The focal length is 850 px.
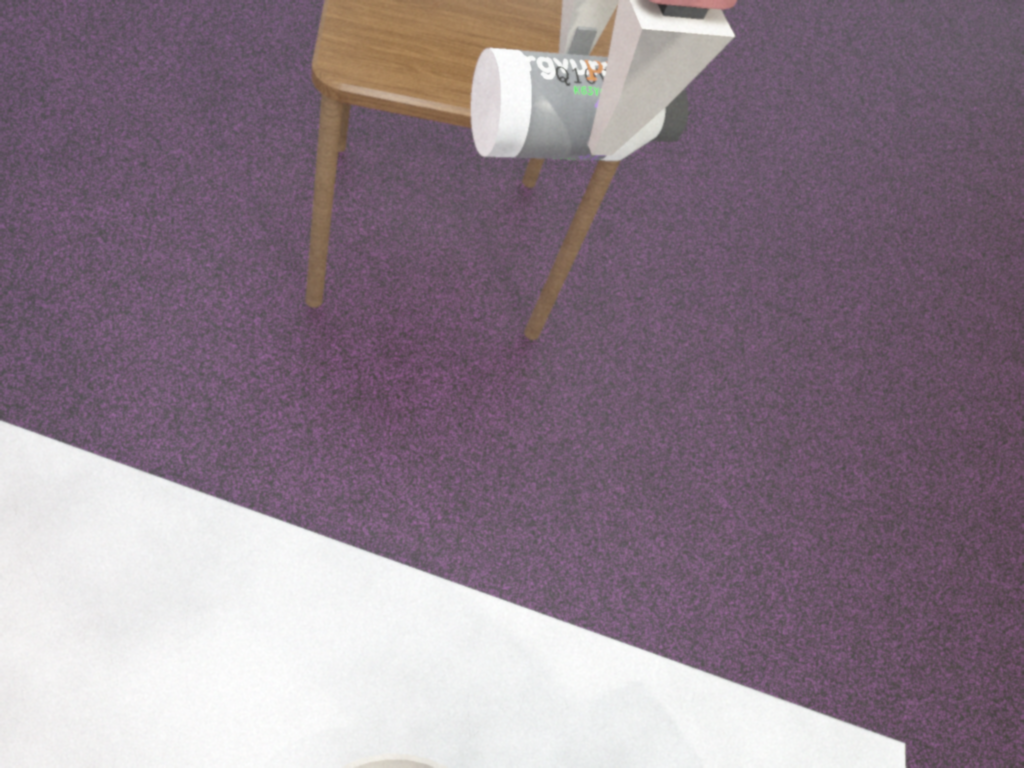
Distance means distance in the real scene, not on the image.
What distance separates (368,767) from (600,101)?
37.5 cm

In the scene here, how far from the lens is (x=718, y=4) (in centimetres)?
34.4

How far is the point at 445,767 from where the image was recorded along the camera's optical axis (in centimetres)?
48.2

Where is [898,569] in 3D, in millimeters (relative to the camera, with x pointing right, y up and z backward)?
(649, -312, -1435)

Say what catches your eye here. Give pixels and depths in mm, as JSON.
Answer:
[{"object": "bottle", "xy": [551, 107], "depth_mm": 414}]

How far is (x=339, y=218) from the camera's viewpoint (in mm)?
1550

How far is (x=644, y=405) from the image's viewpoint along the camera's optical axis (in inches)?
58.68

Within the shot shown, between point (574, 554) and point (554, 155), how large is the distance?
94.6 centimetres

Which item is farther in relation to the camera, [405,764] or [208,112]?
[208,112]

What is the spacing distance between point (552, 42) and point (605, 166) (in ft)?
0.67

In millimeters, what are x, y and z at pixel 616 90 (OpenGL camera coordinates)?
(47, 131, -381)

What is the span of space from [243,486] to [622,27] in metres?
1.02

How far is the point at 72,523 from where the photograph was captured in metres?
0.54

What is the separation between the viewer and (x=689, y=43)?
0.35 metres

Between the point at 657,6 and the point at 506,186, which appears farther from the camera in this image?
the point at 506,186

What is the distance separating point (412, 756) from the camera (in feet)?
1.58

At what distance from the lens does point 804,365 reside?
5.375 feet

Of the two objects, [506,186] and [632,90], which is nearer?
[632,90]
